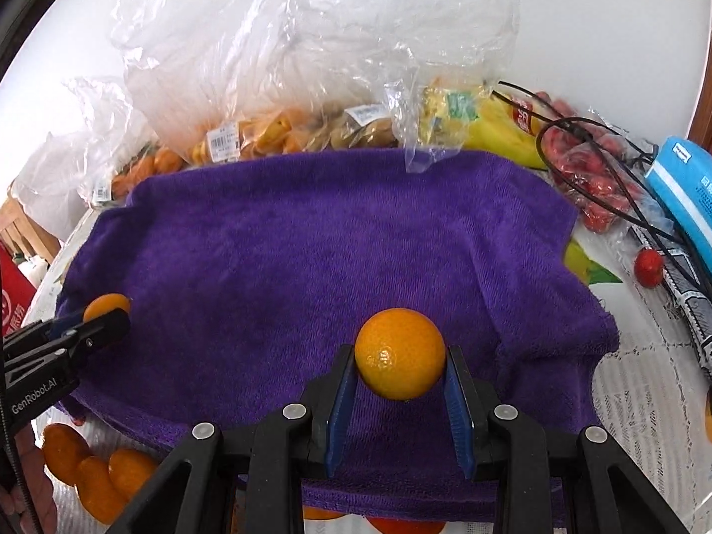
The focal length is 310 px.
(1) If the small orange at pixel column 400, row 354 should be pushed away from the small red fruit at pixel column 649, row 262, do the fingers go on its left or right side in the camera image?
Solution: Right
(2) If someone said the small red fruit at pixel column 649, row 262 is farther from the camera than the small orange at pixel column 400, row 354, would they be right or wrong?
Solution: Right
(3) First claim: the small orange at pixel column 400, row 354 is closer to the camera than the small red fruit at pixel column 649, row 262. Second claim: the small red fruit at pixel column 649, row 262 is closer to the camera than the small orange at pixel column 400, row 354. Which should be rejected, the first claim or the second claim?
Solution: The second claim
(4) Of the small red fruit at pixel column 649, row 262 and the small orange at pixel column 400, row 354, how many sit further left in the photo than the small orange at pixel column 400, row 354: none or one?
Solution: None
